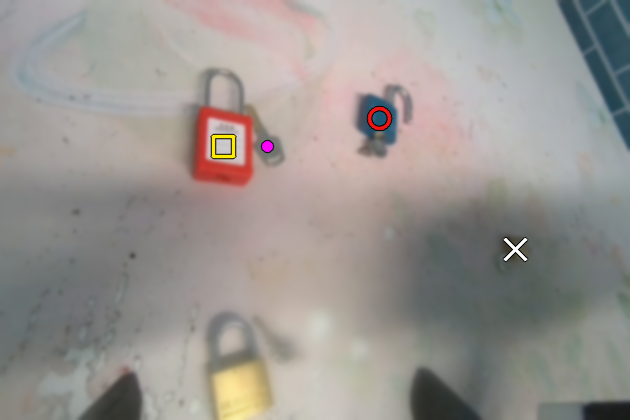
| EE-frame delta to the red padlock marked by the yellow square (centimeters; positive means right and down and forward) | (-3.2, -2.0, 15.2) |
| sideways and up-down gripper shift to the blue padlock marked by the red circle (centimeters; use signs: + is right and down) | (10.2, -1.8) |
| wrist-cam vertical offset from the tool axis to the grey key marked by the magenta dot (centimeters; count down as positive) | -0.8 |
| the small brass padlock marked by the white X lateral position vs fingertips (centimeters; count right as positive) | 24.7 |
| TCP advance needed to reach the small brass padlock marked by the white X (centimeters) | 20.2 |
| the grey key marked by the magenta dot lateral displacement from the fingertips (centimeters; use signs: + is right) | -0.2 |
